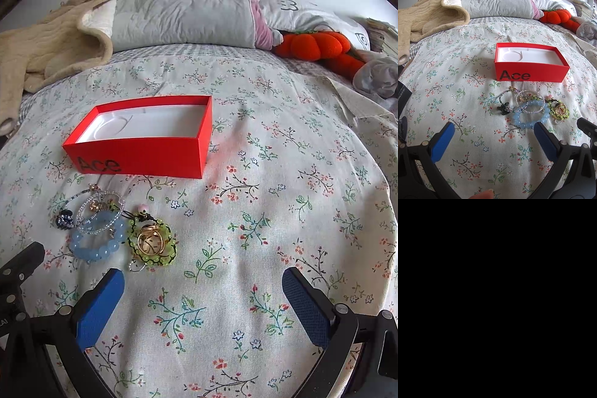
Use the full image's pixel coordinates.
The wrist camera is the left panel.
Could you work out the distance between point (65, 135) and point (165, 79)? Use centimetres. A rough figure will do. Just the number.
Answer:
26
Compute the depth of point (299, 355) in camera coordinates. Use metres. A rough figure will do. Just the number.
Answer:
0.10
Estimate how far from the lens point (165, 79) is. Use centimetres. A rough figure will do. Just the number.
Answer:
39
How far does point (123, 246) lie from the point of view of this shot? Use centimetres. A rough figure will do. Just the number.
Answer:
17
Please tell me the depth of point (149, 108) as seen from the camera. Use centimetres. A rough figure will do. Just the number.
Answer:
23
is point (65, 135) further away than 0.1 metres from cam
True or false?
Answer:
true
